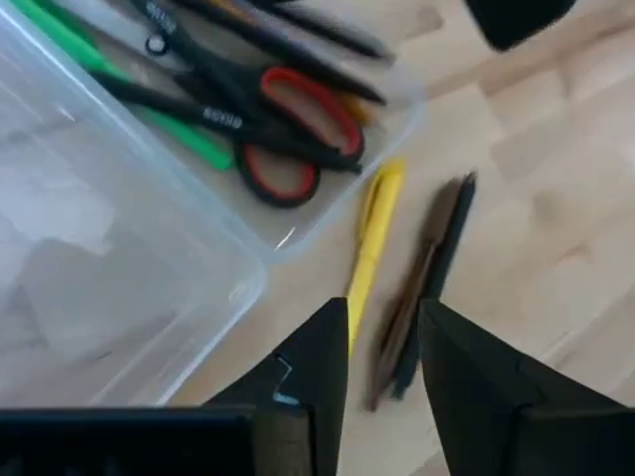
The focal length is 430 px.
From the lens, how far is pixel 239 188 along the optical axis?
227 millimetres

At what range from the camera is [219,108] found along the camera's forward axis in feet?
0.727

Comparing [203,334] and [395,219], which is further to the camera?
[395,219]

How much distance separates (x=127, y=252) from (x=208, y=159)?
0.194ft

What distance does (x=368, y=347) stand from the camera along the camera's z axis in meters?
0.229

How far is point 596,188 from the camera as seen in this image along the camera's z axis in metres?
0.300

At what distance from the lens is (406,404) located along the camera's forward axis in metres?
0.228

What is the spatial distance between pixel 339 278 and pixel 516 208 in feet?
0.437

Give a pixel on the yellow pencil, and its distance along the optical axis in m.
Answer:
(372, 238), 0.235 m

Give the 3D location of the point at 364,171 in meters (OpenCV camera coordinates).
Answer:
(0.028, -0.039, 0.250)

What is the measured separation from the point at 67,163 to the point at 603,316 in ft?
1.081

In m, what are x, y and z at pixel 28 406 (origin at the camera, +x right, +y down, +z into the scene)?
(-0.119, 0.069, 0.183)

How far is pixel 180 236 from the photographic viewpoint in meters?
0.215

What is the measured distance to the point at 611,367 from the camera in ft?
0.890

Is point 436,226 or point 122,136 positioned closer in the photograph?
point 122,136

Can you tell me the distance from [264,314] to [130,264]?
0.067 meters

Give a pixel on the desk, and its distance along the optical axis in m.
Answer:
(583, 238), 0.287 m

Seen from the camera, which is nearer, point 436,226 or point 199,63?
point 199,63

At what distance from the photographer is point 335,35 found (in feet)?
0.866
